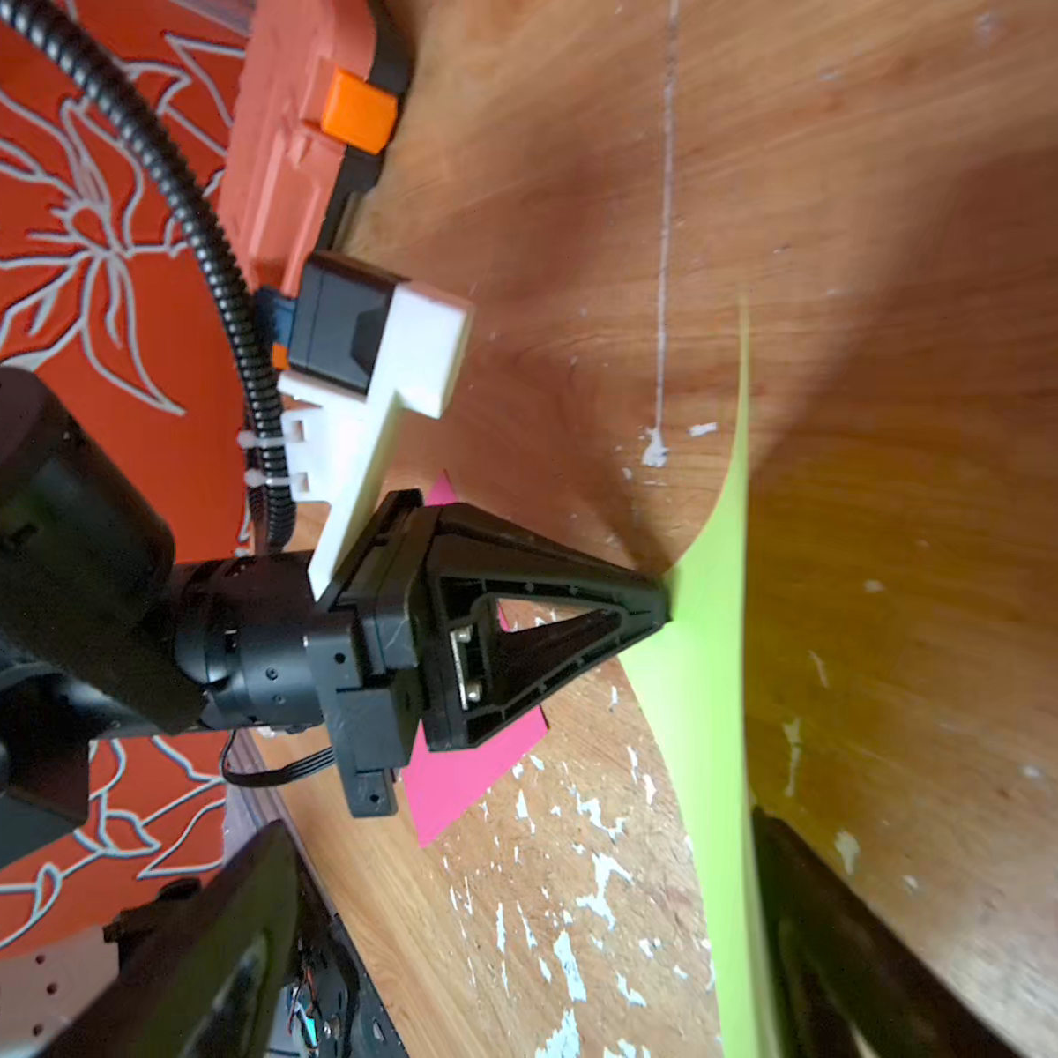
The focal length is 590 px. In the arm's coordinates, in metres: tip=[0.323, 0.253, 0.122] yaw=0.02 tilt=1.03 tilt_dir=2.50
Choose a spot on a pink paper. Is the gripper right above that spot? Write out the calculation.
Pink paper: pixel (446, 780)
Going straight down, the gripper lands at: (844, 746)
Offset right in the image: about -0.209 m
Offset up in the image: about -0.061 m
Image right, in the arm's axes = (cos(yaw), sin(yaw)) = (cos(0.02), sin(0.02)) = (1.000, 0.020)
Image up, in the arm's axes = (-sin(yaw), cos(yaw)) = (-0.020, 1.000)
Move = offset right * image right + offset up * image up = -0.209 * (1.000, 0.020) + (-0.061) * (-0.020, 1.000) = (-0.208, -0.065) m
Goal = tip + move = (0.323, 0.253) + (-0.208, -0.065) = (0.115, 0.188) m
Distance to move = sqrt((-0.208)^2 + (-0.065)^2) = 0.218 m
Lined up (within 0.02 m)? 0.218 >= 0.02, so no
